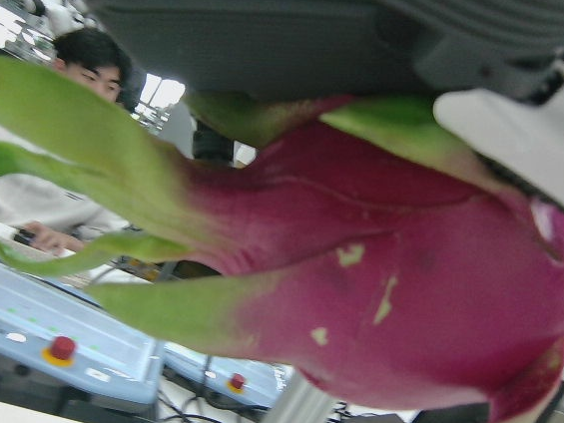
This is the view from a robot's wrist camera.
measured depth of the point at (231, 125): 105 millimeters
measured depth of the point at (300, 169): 107 millimeters
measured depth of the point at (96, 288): 121 millimeters
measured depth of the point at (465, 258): 99 millimeters
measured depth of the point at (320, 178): 105 millimeters
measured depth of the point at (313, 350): 109 millimeters
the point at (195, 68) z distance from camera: 91 millimeters
